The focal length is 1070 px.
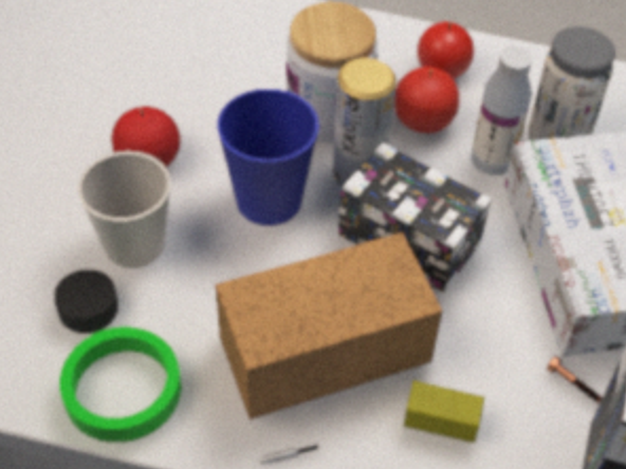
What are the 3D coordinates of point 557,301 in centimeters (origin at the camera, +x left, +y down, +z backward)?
(-21.5, 5.9, -93.5)

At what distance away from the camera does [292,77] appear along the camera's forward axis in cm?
103.9

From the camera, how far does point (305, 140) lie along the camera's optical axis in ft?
3.270

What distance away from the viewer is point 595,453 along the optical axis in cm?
81.5

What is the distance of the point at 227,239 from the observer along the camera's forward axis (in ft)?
3.318

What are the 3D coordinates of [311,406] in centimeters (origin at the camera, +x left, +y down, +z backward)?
(0.0, 14.5, -90.5)

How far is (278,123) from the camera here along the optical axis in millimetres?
1009

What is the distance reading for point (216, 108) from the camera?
1115 millimetres

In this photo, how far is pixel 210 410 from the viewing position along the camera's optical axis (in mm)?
901

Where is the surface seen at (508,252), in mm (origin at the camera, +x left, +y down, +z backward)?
(-186, 17, -1009)

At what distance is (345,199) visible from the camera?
971 mm

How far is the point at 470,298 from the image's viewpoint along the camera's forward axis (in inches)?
38.40
